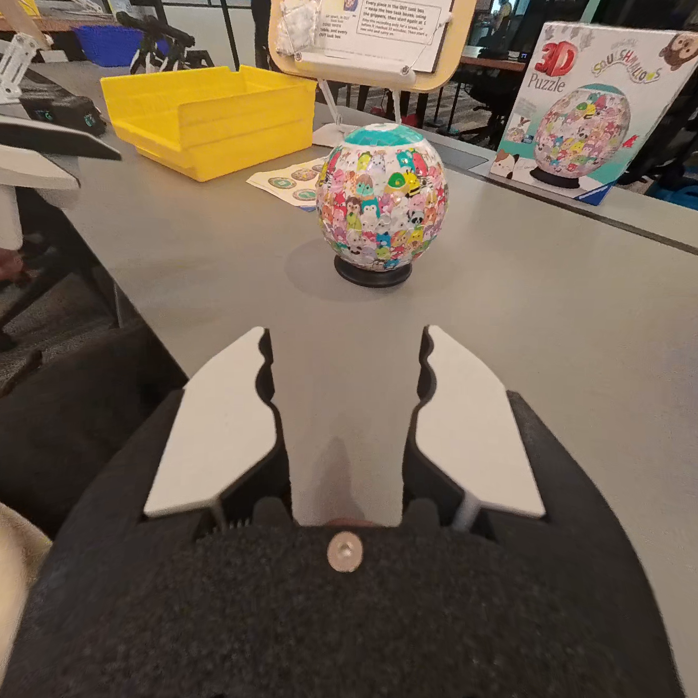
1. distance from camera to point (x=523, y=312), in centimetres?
The depth is 30.3 cm.
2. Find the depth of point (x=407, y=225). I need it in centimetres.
It's 25.0 cm away.
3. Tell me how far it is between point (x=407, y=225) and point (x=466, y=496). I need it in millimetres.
234 mm
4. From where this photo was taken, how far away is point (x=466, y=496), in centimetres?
I'd say 6.2 cm.
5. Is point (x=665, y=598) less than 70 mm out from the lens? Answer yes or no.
No
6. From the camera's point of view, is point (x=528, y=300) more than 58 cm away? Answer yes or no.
No
